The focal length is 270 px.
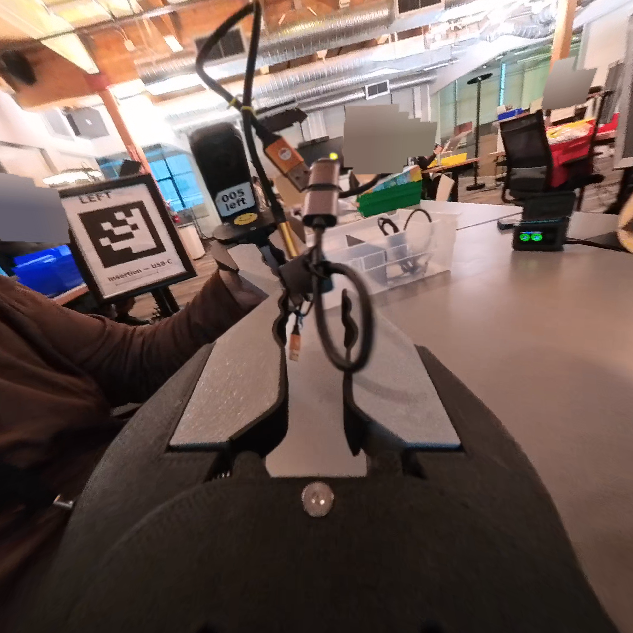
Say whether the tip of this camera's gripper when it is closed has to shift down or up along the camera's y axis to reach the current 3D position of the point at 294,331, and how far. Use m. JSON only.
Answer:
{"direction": "down", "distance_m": 0.027}

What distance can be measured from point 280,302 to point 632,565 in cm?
22.6

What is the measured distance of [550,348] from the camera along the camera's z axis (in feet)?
0.922

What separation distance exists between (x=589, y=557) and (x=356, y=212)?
1.533 metres

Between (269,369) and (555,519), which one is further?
(269,369)

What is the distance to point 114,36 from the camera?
12.109 ft

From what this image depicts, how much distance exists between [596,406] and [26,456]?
1.645 ft

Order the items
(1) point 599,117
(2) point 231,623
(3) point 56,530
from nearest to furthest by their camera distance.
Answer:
(2) point 231,623 → (3) point 56,530 → (1) point 599,117

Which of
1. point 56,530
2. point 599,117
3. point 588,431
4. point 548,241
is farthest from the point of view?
point 599,117

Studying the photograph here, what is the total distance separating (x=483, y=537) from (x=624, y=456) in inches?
9.20

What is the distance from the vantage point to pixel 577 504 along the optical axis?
0.540ft

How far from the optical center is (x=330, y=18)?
3561mm

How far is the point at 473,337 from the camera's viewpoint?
1.067 feet

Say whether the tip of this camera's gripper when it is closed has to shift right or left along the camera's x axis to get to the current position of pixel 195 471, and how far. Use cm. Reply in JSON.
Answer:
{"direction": "left", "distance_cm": 2.5}

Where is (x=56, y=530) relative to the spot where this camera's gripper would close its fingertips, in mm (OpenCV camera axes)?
(-223, 198, 75)

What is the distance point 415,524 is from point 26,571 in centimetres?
32.7

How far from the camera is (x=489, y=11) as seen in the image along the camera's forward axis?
179.69 inches

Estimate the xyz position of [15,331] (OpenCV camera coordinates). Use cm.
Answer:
(-33.4, 1.6, 29.4)

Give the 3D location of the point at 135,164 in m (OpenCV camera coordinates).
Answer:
(-1.368, -1.151, 2.009)

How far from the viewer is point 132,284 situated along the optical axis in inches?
27.48

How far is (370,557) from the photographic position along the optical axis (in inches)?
1.69

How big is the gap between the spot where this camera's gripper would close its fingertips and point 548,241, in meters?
0.543

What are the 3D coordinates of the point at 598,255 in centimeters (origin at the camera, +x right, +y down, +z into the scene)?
(45.8, -10.0, 43.2)

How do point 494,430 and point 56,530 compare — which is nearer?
point 494,430

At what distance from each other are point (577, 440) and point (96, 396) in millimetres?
495

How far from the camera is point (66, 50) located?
10.892 ft
